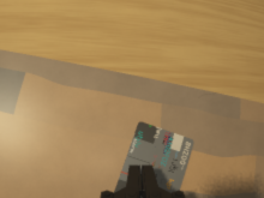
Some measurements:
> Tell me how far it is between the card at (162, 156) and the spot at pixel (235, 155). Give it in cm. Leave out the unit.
7.5
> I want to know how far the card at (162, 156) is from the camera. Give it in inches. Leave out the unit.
7.8
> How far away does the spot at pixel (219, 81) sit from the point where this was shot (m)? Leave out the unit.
0.227
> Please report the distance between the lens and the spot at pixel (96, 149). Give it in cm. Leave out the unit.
19.2
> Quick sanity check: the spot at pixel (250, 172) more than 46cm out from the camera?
no
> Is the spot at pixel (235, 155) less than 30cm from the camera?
yes
